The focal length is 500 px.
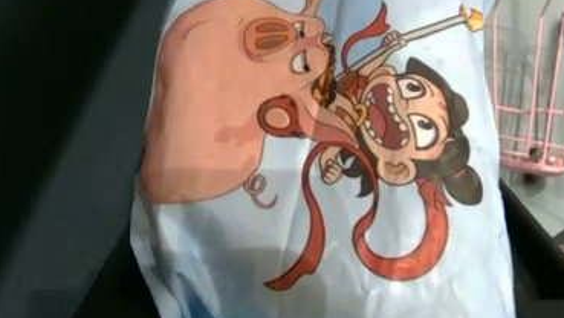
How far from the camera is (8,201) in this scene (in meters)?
0.207

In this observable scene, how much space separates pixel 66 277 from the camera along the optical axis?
0.194 meters

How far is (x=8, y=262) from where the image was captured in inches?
7.66

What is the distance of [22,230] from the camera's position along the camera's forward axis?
201 millimetres

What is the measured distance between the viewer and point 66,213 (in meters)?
0.209

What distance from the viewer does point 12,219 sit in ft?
0.667

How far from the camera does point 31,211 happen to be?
0.675 ft
